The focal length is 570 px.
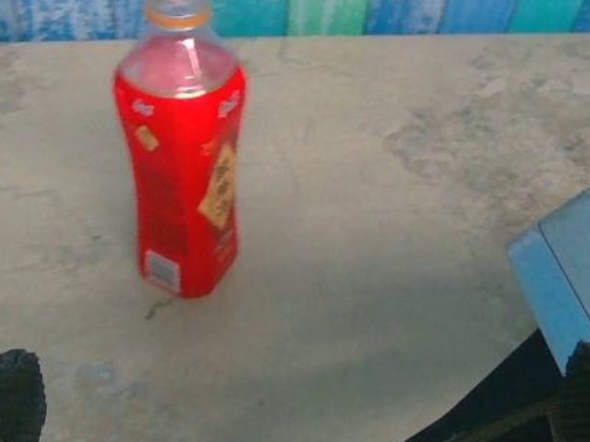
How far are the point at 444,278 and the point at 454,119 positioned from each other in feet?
0.656

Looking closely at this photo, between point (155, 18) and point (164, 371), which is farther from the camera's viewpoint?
point (164, 371)

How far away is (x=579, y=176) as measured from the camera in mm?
524

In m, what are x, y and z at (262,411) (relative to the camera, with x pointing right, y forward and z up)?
(-0.019, 0.354, -0.115)

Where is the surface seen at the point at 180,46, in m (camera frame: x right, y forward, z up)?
(-0.054, 0.268, 0.084)

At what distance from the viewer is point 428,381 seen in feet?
1.237

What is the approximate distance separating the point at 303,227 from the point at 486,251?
0.146 meters

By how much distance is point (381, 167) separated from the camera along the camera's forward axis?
505 mm

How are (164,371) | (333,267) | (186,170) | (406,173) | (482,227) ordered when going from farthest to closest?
(406,173) → (482,227) → (333,267) → (164,371) → (186,170)

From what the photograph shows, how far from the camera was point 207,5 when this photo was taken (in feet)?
0.863

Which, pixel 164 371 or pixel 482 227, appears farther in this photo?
pixel 482 227

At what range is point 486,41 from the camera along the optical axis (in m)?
0.669

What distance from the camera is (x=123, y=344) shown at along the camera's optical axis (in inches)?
14.67

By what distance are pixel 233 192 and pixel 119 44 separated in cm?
32.0

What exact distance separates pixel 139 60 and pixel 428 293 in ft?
0.861

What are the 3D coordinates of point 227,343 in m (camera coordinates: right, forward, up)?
(-0.044, 0.381, -0.079)

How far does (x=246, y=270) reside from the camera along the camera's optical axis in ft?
1.377

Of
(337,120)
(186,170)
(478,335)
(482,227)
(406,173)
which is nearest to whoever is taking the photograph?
(186,170)

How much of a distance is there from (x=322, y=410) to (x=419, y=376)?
0.226 feet

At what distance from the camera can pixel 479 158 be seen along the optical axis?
0.527 m

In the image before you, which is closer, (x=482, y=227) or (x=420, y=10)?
(x=482, y=227)

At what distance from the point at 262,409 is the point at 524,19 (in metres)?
0.588

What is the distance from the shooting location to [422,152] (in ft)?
1.719
